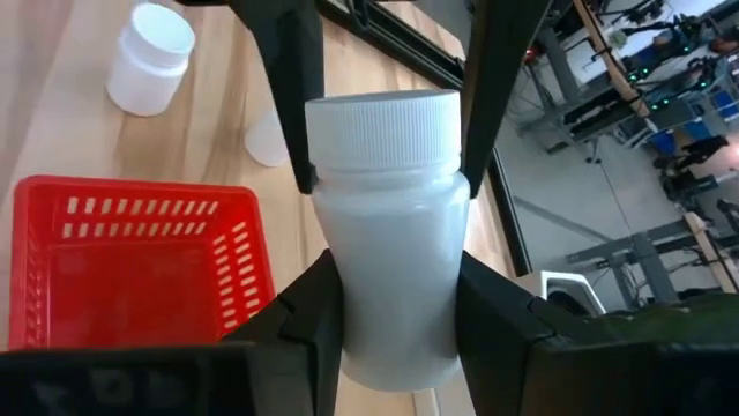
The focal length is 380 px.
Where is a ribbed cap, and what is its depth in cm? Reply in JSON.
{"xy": [386, 131], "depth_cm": 7.1}
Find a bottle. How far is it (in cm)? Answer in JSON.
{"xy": [390, 192], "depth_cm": 7.5}
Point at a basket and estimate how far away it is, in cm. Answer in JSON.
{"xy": [140, 272], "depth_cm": 22.7}
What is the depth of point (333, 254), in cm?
8.7
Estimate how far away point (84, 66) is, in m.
0.254
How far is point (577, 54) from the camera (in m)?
3.184
